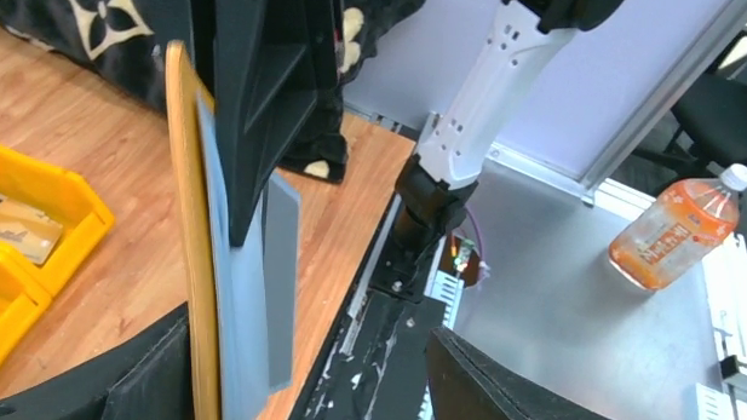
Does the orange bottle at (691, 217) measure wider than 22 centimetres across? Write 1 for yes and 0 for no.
0
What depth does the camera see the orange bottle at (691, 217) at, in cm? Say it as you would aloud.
Sixty-seven centimetres.
